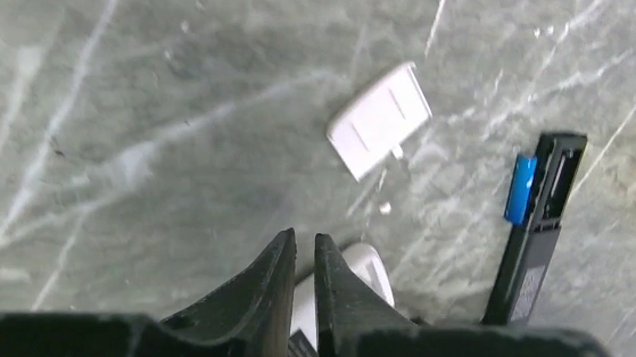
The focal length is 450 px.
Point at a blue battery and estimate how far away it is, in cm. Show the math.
Position in the image: (525, 166)
Edge pixels: (513, 223), (527, 157)
Size in the image = √((527 - 513)² + (223 - 157)²) = 67 px
True size ≈ 4.2 cm
Distance from the camera = focal length · true size / size in the image = 450 · 4.2 / 67 = 28.2 cm
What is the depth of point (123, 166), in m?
0.156
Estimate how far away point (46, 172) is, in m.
0.145
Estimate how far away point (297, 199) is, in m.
0.197
